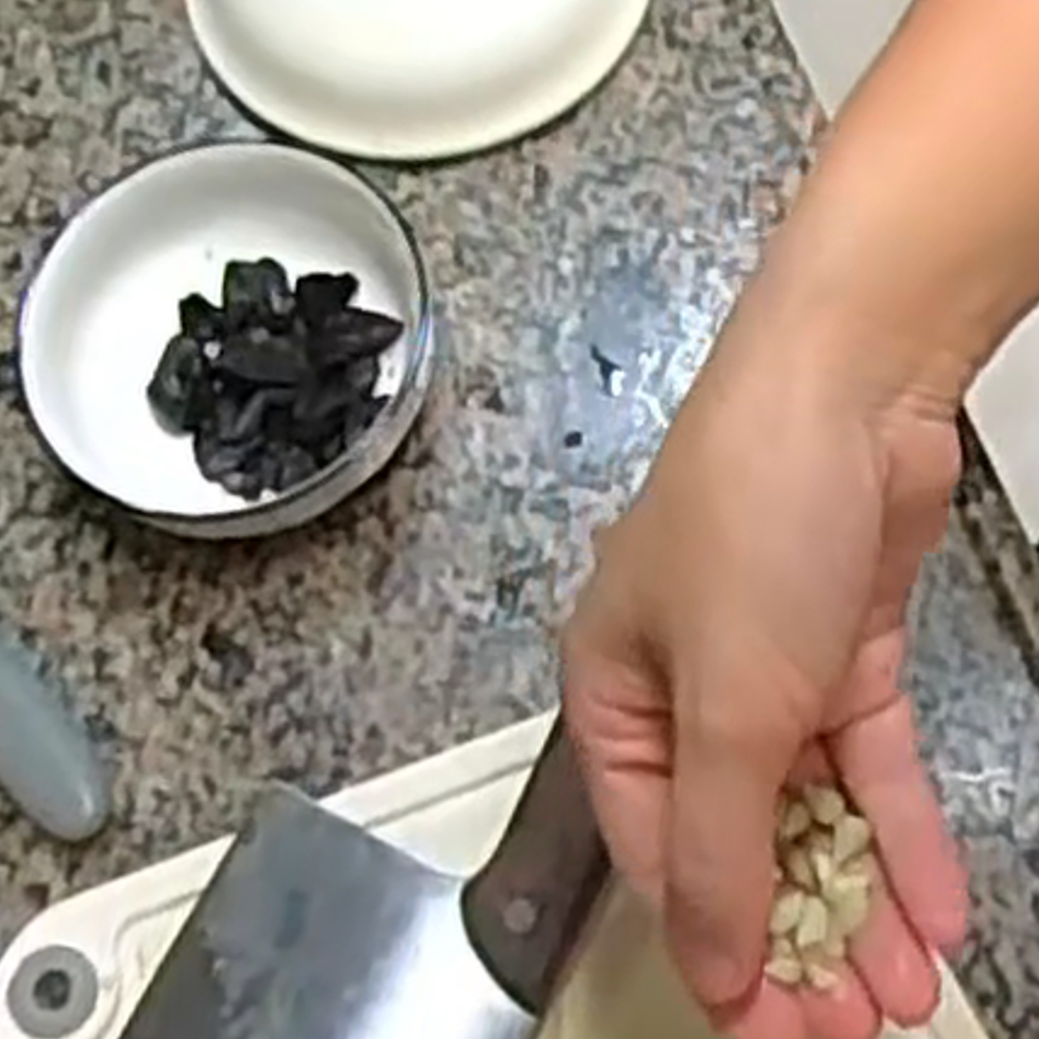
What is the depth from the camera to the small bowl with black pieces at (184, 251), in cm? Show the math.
Edge pixels: (17, 341), (434, 341)
Real size across the line of sight ~ 12.2 cm
Size in pixels = 434 - 17 = 417 px
Focal length ~ 1720 px
Distance = focal length * real size / size in pixels = 1720 * 12.2 / 417 = 50.3 cm
